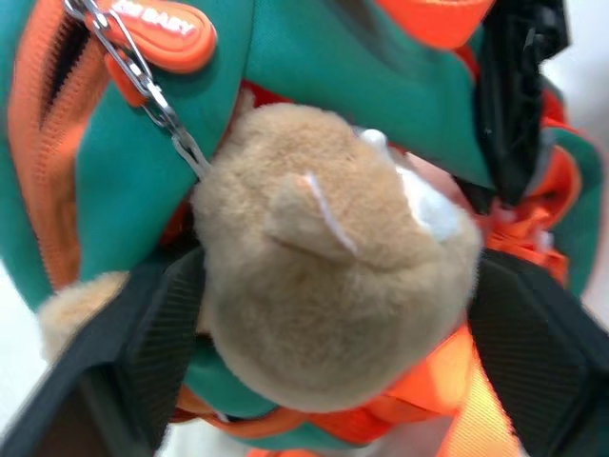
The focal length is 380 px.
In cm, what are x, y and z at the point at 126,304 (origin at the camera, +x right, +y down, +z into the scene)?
(-3.3, 1.4, 6.9)

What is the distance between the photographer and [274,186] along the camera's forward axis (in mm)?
77

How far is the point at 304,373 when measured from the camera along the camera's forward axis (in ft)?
0.265

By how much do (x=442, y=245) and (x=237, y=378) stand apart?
2.48 inches

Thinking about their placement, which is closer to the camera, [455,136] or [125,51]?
[125,51]

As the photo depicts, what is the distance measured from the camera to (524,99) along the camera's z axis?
122 millimetres

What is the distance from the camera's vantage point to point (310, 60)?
0.086 m

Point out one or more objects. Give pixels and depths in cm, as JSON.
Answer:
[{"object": "plush toy", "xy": [334, 257], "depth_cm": 7.4}]

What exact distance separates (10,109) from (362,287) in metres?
0.083

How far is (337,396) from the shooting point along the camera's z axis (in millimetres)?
83

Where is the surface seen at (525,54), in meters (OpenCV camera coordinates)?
(0.074, -0.058, 0.123)

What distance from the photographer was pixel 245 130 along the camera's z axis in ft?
0.271

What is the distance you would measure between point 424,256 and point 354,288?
0.053 feet

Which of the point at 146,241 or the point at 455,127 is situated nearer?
the point at 146,241

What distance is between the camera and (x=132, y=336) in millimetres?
62

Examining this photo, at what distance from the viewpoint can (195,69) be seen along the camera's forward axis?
0.075m

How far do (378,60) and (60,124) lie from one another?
0.243 ft

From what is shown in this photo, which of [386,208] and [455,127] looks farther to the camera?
[455,127]
